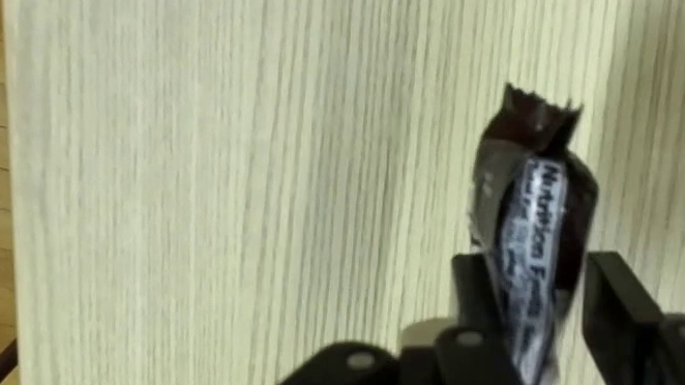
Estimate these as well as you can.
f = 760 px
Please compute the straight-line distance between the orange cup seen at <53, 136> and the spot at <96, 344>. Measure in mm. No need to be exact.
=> I can't see the orange cup here.
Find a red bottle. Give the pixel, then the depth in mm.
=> I can't tell, because I don't see any red bottle.
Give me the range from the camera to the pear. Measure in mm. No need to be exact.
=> I can't answer that: there isn't a pear in the photo.
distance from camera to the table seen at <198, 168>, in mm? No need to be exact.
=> 310 mm
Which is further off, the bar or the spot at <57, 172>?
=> The spot at <57, 172>
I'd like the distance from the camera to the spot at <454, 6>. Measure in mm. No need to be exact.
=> 281 mm
